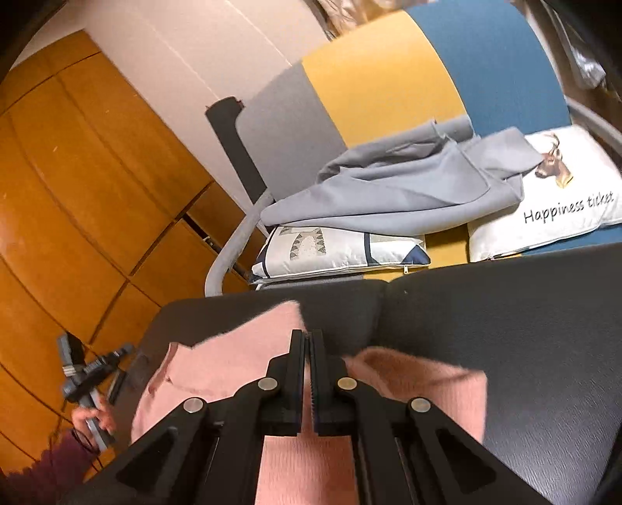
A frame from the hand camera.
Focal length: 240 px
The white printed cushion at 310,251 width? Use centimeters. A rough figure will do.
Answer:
Maybe 11 centimeters.
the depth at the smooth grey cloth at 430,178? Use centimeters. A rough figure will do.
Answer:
It's about 44 centimeters away.
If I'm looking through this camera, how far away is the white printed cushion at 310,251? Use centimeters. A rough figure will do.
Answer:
Roughly 60 centimeters from the viewpoint.
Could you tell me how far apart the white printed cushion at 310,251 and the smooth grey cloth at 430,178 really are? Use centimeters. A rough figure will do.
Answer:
My estimate is 34 centimeters.
